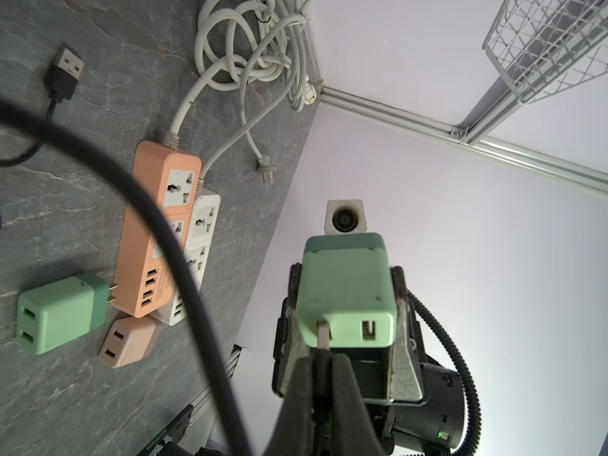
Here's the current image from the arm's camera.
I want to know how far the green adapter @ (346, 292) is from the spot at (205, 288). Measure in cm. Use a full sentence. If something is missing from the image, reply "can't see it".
The vector from the green adapter @ (346, 292) to the spot at (205, 288) has a length of 39.5cm.
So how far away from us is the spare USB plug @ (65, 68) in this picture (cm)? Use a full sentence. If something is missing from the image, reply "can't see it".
The spare USB plug @ (65, 68) is at a depth of 16.3cm.
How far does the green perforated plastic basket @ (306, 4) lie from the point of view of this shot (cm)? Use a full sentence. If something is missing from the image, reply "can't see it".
can't see it
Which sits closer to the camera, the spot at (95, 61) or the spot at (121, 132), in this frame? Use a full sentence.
Of the two, the spot at (95, 61) and the spot at (121, 132), the one nearest the camera is the spot at (95, 61).
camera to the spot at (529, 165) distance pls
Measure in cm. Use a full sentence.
The spot at (529, 165) has a depth from the camera of 61.4cm.
